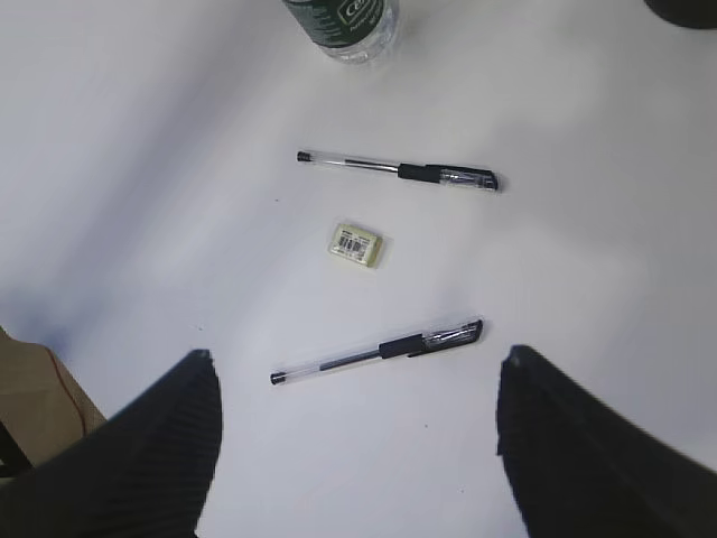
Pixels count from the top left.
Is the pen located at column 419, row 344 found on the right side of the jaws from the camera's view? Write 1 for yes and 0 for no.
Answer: 1
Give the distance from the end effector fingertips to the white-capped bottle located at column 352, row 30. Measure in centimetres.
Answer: about 30.3 cm
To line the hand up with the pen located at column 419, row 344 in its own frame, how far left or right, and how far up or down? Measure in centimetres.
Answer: 4.4 cm right / 12.7 cm down
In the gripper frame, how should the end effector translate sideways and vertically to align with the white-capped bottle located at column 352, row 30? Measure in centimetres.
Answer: 0.4 cm right / 5.2 cm up
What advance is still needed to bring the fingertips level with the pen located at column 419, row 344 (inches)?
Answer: about 7.5 in
